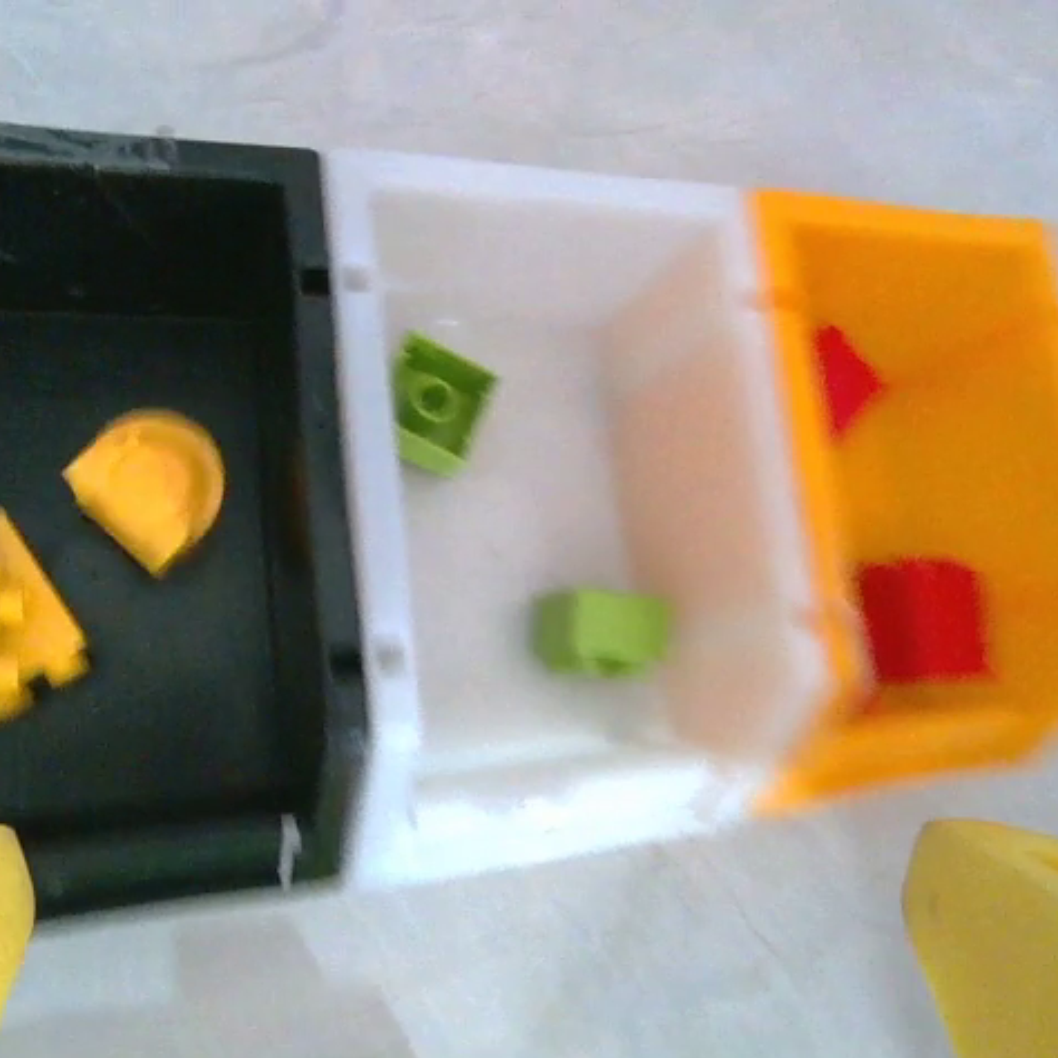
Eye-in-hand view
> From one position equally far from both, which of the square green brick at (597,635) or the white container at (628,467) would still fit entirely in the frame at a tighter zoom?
the square green brick
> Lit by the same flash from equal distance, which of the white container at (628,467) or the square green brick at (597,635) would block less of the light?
the square green brick
